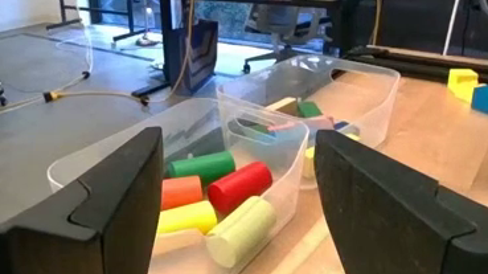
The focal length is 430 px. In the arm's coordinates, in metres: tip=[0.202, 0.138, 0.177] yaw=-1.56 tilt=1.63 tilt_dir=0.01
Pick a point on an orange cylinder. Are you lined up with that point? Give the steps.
Orange cylinder: pixel (181, 188)
Where the gripper would land, going straight down: below the picture
Offset right in the picture ≈ -0.026 m
Offset up in the picture ≈ 0.235 m
Picture right, in the arm's axes = (cos(yaw), sin(yaw)) = (cos(-1.56), sin(-1.56)) = (0.011, -1.000)
Picture up, in the arm's axes = (-sin(yaw), cos(yaw)) = (1.000, 0.011)
Move = offset right × picture right + offset up × picture up = -0.026 × (0.011, -1.000) + 0.235 × (1.000, 0.011) = (0.235, 0.029) m
Goal = tip + move = (0.202, 0.138) + (0.235, 0.029) = (0.437, 0.167) m
Length of the move = √(0.235² + 0.029²) = 0.237 m
Lined up (within 0.02 m)? 0.237 ≥ 0.02, so no
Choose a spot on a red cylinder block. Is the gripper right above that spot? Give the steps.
Red cylinder block: pixel (246, 183)
Where the gripper would land, going straight down: below the picture
Offset right in the picture ≈ 0.032 m
Offset up in the picture ≈ 0.245 m
Picture right, in the arm's axes = (cos(yaw), sin(yaw)) = (cos(-1.56), sin(-1.56)) = (0.011, -1.000)
Picture up, in the arm's axes = (-sin(yaw), cos(yaw)) = (1.000, 0.011)
Move = offset right × picture right + offset up × picture up = 0.032 × (0.011, -1.000) + 0.245 × (1.000, 0.011) = (0.245, -0.029) m
Goal = tip + move = (0.202, 0.138) + (0.245, -0.029) = (0.447, 0.109) m
Length of the move = √(0.245² + (-0.029)²) = 0.247 m
Lined up (within 0.02 m)? 0.247 ≥ 0.02, so no
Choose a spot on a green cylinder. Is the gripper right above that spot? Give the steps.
Green cylinder: pixel (210, 166)
Where the gripper would land, going straight down: below the picture
Offset right in the picture ≈ 0.001 m
Offset up in the picture ≈ 0.270 m
Picture right, in the arm's axes = (cos(yaw), sin(yaw)) = (cos(-1.56), sin(-1.56)) = (0.011, -1.000)
Picture up, in the arm's axes = (-sin(yaw), cos(yaw)) = (1.000, 0.011)
Move = offset right × picture right + offset up × picture up = 0.001 × (0.011, -1.000) + 0.270 × (1.000, 0.011) = (0.270, 0.002) m
Goal = tip + move = (0.202, 0.138) + (0.270, 0.002) = (0.472, 0.140) m
Length of the move = √(0.270² + 0.002²) = 0.270 m
Lined up (within 0.02 m)? 0.270 ≥ 0.02, so no
